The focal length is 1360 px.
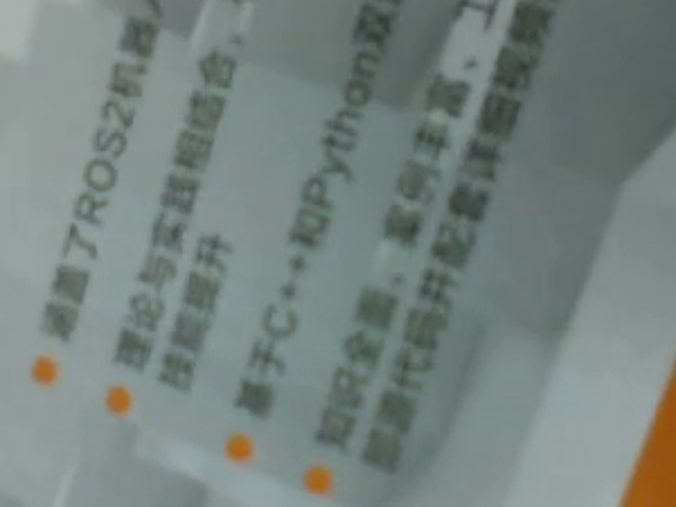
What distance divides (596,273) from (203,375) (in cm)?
4.3

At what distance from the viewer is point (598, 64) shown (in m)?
0.139

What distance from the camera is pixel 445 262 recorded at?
0.465 ft

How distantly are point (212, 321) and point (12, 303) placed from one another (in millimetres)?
23

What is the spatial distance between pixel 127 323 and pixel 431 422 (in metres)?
0.035

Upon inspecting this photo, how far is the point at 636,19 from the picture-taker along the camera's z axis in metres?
0.138

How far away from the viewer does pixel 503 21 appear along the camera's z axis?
0.141 m

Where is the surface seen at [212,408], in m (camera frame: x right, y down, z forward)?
(-0.014, 0.017, 0.147)

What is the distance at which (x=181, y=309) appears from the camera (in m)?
0.147

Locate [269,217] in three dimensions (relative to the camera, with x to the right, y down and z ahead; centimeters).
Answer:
(-0.7, -0.4, 14.5)

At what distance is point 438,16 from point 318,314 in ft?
0.107

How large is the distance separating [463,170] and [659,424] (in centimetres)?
3.2

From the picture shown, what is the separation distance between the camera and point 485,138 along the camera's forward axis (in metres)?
0.141

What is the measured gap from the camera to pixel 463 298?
0.464 feet

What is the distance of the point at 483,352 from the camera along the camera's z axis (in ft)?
0.463

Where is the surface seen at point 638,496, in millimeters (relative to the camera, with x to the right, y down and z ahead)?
(31, 25, 139)

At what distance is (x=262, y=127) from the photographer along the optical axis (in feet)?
0.477
